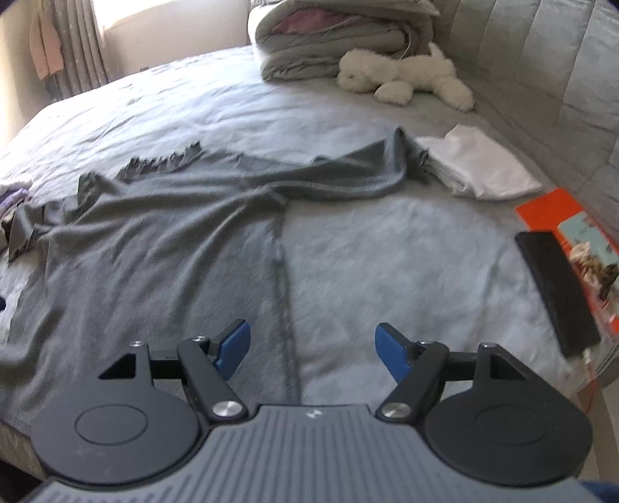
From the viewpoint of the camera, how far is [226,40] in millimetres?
1765

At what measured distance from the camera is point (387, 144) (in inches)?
14.17

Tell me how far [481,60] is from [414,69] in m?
0.200

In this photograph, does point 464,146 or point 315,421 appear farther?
point 464,146

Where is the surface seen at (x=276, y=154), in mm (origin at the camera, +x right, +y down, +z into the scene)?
(-52, -150, 398)

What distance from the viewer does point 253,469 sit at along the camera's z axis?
0.128 ft

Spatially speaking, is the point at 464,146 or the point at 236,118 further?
the point at 236,118

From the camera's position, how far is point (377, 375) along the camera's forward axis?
7.57 inches

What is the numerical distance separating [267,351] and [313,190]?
0.183 m

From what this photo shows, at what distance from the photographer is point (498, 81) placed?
45.7 cm

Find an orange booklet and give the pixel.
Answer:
(569,220)

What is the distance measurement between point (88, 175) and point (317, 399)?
45.8 cm

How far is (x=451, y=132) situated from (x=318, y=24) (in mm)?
450

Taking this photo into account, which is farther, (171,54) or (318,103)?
(171,54)

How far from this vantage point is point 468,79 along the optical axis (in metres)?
0.524

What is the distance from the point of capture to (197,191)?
326 mm

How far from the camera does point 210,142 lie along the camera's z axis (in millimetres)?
433

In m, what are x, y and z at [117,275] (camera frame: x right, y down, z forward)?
(-0.203, 0.019, 0.250)
